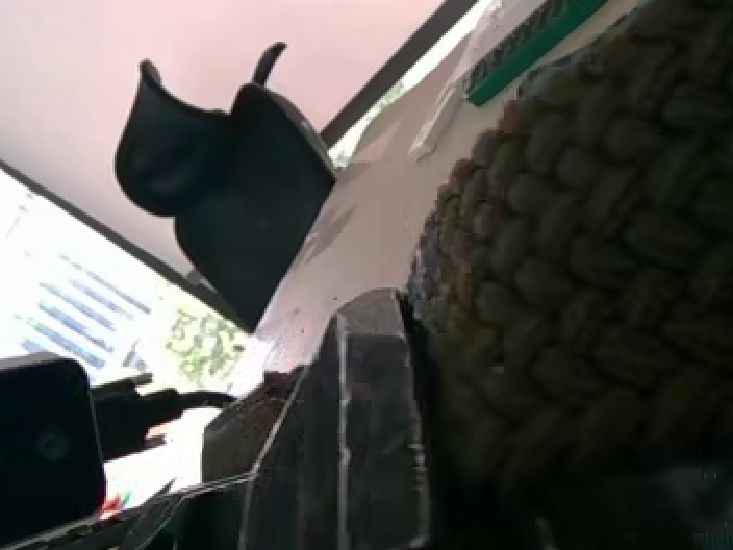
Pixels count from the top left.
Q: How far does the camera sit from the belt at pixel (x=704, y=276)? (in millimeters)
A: Around 64 mm
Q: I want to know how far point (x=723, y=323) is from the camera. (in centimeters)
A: Around 6.4 cm
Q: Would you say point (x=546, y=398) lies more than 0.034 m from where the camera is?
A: Yes
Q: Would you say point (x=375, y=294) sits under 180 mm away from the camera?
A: Yes
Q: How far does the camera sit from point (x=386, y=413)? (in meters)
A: Around 0.067 m
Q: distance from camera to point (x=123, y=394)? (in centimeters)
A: Around 21.6 cm
